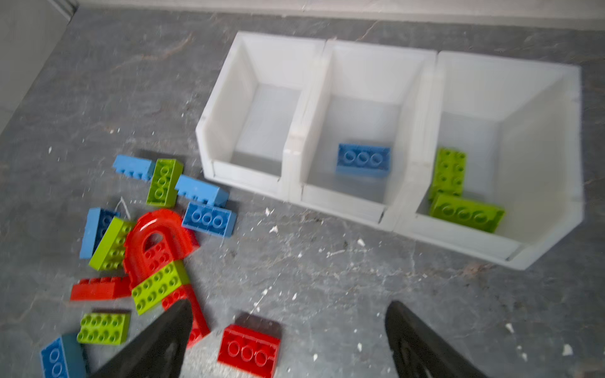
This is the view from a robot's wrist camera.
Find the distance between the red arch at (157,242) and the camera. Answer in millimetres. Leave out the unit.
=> 302
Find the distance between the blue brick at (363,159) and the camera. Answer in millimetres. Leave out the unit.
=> 266
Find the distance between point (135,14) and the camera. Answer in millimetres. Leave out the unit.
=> 457
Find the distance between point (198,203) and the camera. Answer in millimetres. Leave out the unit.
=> 282
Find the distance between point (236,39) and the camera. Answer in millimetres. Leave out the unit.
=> 276
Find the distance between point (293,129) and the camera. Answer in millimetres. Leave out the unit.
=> 226
